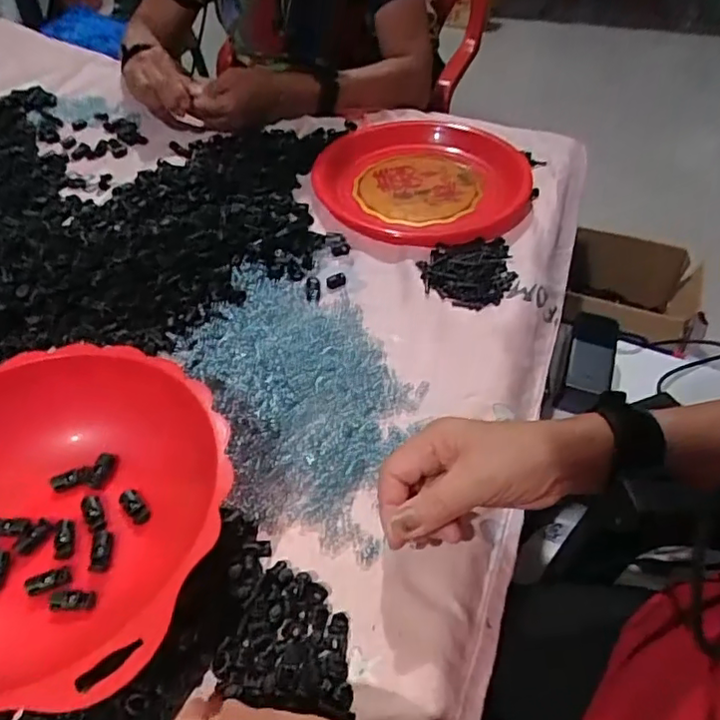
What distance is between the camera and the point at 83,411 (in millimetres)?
456

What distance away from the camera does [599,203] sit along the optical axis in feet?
5.340

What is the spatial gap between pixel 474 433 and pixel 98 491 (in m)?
0.285

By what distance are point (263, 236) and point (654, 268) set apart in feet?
3.459

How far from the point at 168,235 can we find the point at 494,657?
18.81 inches

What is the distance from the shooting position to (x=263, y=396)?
49.2cm

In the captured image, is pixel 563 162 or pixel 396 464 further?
pixel 563 162

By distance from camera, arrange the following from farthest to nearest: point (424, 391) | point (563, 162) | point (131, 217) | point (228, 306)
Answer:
point (563, 162), point (131, 217), point (228, 306), point (424, 391)

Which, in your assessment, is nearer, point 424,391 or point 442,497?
point 442,497

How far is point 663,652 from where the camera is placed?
394mm

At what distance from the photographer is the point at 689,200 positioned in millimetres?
1745

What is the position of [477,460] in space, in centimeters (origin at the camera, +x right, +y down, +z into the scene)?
(7.2, 6.2, 36.4)

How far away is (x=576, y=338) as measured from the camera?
728mm

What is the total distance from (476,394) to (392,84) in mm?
619

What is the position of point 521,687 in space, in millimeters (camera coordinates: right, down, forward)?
(115, 235, 423)

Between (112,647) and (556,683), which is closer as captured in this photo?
(112,647)

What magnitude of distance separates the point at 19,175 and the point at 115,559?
570 mm

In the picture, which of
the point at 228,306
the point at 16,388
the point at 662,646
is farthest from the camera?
the point at 228,306

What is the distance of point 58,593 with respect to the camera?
0.388 m

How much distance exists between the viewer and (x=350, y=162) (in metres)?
0.768

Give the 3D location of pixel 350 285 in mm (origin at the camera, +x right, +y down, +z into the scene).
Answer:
(-10, -78, 617)

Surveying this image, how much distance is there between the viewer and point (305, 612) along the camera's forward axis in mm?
384

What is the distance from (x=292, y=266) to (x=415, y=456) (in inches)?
12.31
